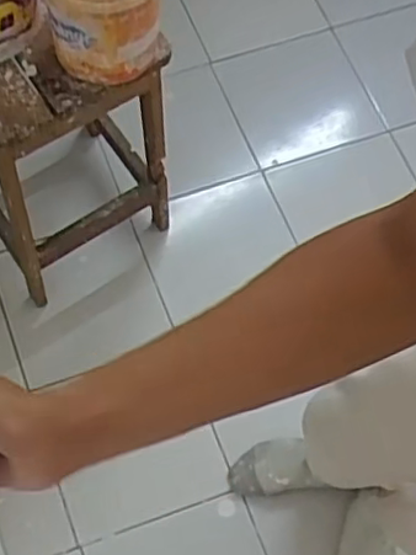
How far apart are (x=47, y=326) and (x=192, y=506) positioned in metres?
0.428

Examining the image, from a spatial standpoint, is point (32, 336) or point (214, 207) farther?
point (214, 207)

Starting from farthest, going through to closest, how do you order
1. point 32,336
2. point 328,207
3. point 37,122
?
point 328,207
point 32,336
point 37,122

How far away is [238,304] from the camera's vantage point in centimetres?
45.8

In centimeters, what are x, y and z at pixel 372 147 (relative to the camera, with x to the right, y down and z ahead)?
(34.0, -26.9, 160.3)

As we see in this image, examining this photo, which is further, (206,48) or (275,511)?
(206,48)

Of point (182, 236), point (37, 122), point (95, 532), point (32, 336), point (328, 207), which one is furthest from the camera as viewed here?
point (328, 207)

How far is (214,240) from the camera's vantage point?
5.171ft

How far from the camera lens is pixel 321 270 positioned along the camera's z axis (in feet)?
1.426

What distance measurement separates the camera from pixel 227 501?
127.0cm

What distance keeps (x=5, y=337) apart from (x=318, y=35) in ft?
3.171

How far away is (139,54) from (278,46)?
751 mm

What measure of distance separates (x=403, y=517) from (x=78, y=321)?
2.250 feet

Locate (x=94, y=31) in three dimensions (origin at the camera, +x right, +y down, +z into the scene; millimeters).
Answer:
(-137, -293, 901)

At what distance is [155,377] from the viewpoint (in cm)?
46.2

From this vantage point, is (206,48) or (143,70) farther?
(206,48)

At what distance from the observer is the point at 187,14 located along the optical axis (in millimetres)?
1444

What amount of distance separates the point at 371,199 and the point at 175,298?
0.489m

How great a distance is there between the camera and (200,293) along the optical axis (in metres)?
1.654

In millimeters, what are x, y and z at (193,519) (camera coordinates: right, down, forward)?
(-24, 422, 1262)

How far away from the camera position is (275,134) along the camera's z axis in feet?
6.238

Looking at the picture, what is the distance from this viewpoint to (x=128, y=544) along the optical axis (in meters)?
1.240

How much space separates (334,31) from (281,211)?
0.432 m
